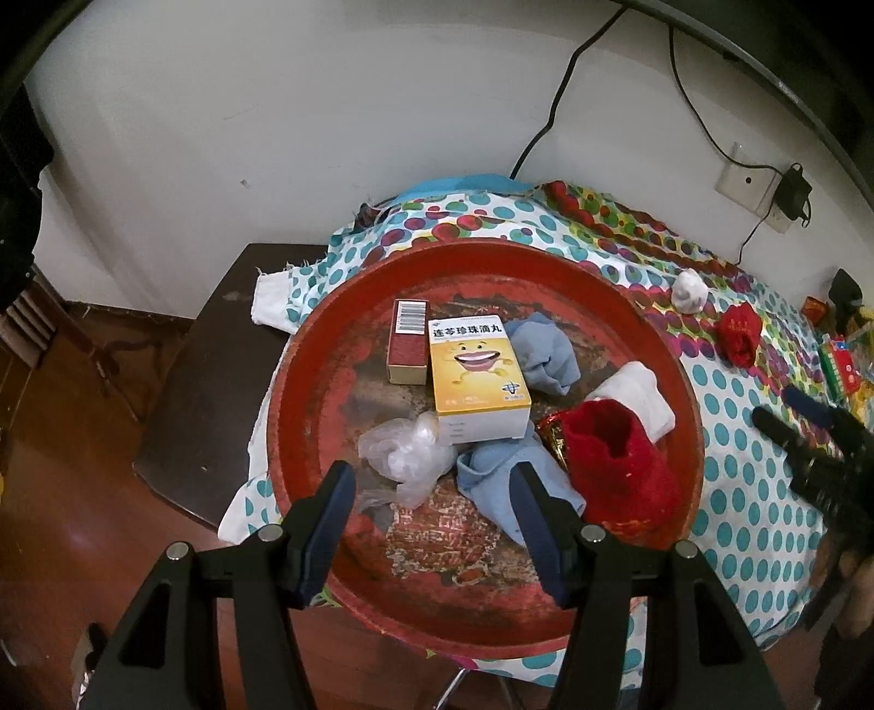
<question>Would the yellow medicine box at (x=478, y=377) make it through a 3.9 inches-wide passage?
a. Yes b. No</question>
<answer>a. Yes</answer>
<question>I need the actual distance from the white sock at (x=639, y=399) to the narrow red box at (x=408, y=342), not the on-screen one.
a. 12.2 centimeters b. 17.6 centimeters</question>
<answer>b. 17.6 centimeters</answer>
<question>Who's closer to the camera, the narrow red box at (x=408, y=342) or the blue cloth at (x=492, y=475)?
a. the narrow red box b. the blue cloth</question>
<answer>b. the blue cloth</answer>
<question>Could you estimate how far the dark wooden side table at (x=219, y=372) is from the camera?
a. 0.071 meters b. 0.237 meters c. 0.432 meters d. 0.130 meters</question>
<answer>c. 0.432 meters</answer>
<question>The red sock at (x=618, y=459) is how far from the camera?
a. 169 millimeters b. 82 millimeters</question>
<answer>a. 169 millimeters</answer>
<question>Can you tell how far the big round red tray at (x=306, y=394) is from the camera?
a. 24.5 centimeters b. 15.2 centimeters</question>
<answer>a. 24.5 centimeters</answer>
